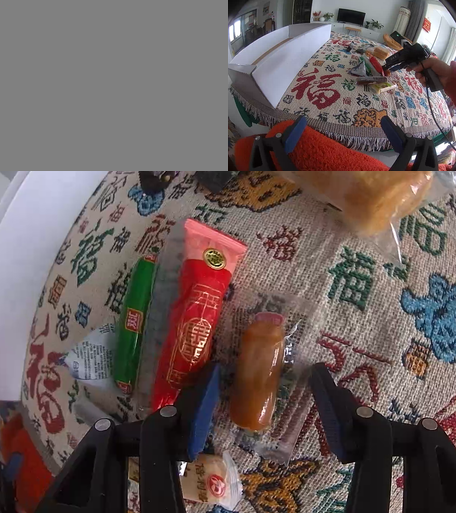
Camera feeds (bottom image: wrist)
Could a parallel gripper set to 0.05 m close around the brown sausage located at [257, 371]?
Yes.

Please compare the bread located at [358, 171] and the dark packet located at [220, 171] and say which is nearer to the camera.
bread

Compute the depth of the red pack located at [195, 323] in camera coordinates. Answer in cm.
11.3

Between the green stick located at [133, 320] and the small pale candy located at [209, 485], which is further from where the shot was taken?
green stick

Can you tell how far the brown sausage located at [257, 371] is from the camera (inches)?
4.5

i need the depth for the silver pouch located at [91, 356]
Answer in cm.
11.9

